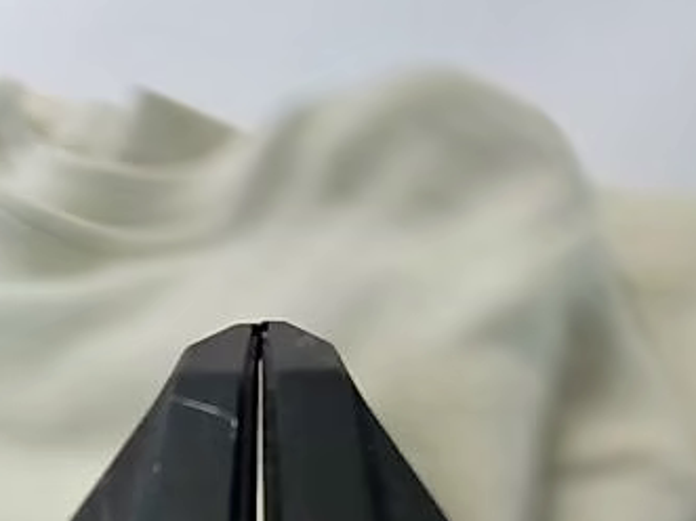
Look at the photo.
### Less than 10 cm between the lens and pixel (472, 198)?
No.

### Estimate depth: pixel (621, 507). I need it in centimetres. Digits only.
9.3

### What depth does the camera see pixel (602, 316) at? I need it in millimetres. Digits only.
114

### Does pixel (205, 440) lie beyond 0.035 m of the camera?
Yes.

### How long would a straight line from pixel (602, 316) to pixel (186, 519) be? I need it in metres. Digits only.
0.081

